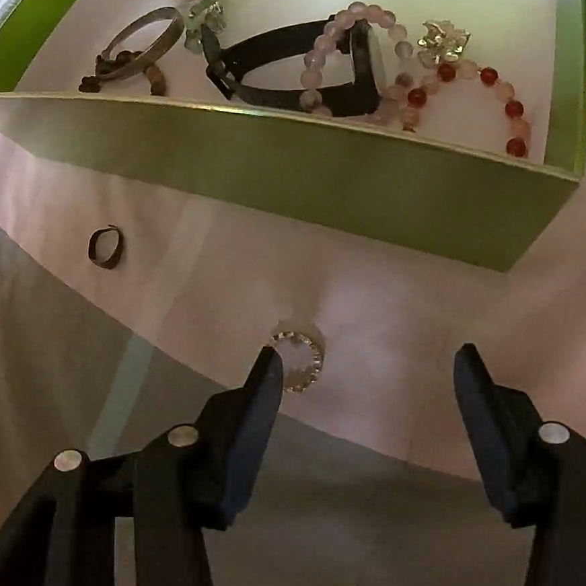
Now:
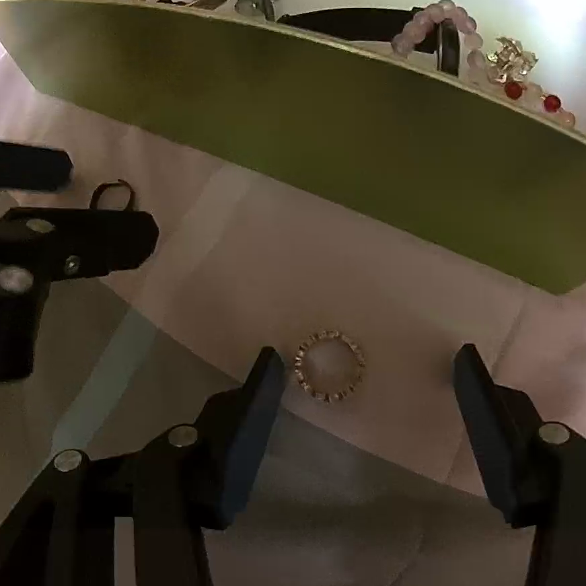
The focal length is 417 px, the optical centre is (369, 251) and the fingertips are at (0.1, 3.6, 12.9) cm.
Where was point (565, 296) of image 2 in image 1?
[510, 272]
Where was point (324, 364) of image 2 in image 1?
[289, 361]
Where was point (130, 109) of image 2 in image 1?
[109, 163]
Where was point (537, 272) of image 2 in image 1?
[477, 255]
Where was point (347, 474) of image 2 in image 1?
[324, 459]
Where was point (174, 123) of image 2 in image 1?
[140, 172]
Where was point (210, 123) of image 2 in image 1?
[173, 168]
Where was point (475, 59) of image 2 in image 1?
[403, 50]
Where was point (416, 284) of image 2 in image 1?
[363, 280]
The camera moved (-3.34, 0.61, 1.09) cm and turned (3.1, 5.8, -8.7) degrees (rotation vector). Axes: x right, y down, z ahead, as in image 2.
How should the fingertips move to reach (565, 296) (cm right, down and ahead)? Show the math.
Match in image 1: (510, 272)
Lens distortion: too large to triangulate
Estimated depth: about 13.3 cm
Right of the camera: about 6.8 cm
Down from the camera: about 1.6 cm
From the fingertips = (right, down, depth) - fingertips = (6.8, 1.6, 13.3) - (0.1, 3.6, 12.9) = (6.7, -2.0, 0.4) cm
Between the fingers? no
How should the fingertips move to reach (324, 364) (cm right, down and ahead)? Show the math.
Match in image 1: (289, 361)
Lens distortion: small
Corrected for the turn = (289, 361) rotated by (-3.1, -5.8, 8.7) degrees = (224, 371)
Parallax in x = 224 - 324 = -100 px
Pixels from centre = 224 - 369 = -145 px
Depth = (focal length * move right - pixels from centre * move ahead) / parallax = (417 * (-3.34) - (-145) * 1.09) / (-100) = (-1392.78 - (-158.05)) / (-100) = -1234.73 / (-100) = 12.3 cm
Right of the camera = (x - centre x) * depth / focal length = (324 - 369) * 12.3 / 417 = -1.3 cm
Down from the camera = (y - centre y) * depth / focal length = (364 - 251) * 12.3 / 417 = 3.3 cm
From the fingertips = (right, down, depth) - fingertips = (-1.3, 3.3, 12.3) - (0.1, 3.6, 12.9) = (-1.4, -0.3, -0.6) cm
Between the fingers? yes
